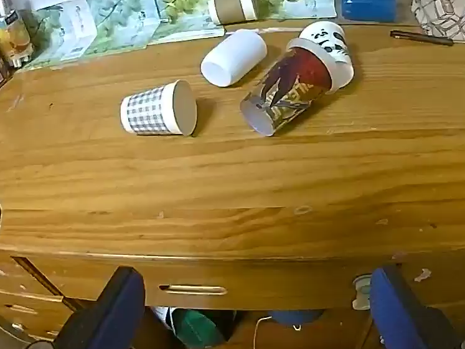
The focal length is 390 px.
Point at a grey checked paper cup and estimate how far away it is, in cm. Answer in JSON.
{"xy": [158, 109], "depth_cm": 45.1}
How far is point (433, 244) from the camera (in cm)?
34.7
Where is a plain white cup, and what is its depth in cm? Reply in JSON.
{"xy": [233, 56], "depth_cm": 53.1}
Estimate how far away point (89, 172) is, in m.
0.471
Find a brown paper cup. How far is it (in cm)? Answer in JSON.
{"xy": [233, 5], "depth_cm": 65.9}
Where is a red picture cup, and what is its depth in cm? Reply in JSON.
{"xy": [291, 90], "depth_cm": 44.3}
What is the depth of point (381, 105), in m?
0.492
